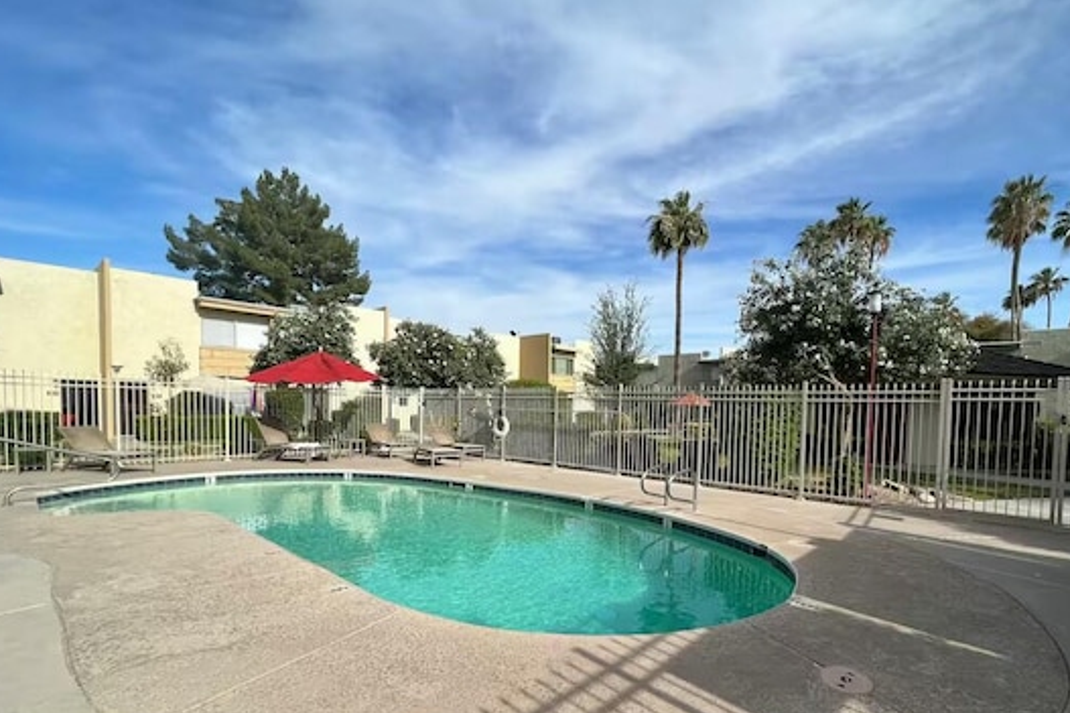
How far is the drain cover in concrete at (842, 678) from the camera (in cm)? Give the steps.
Opposite edges: (818, 672), (873, 687)
Physical size ≈ 33.0 cm
Size in the image = √((873 - 818)² + (687 - 672)²) = 57 px
Focal length ≈ 600 px
Distance = focal length · physical size / size in the image = 600 · 33.0 / 57 = 347.4 cm
